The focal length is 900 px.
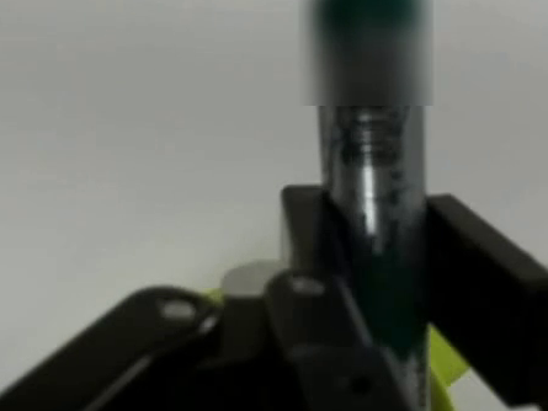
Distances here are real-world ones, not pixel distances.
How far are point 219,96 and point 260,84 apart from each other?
0.016m

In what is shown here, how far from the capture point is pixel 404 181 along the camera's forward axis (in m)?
0.153

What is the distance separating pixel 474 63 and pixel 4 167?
184 millimetres

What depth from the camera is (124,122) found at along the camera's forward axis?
0.296 metres

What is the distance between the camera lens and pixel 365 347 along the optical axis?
110 millimetres

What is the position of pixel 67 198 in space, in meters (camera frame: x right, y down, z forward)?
(-0.066, -0.002, 0.284)

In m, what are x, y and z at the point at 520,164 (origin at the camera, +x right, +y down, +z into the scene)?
(0.094, -0.016, 0.352)

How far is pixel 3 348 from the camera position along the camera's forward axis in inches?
10.54

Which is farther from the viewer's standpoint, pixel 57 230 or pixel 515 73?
pixel 515 73

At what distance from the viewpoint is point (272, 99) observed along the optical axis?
0.318 m

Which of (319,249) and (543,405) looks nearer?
(543,405)

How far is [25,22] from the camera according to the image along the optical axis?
0.951ft

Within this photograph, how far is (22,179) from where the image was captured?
280mm

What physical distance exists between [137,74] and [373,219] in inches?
6.58

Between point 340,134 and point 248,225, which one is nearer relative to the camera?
point 340,134

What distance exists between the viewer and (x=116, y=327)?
0.384ft

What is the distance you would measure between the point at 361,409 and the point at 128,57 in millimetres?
224

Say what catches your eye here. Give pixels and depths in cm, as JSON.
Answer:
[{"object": "marker", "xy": [370, 151], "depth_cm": 15.0}]
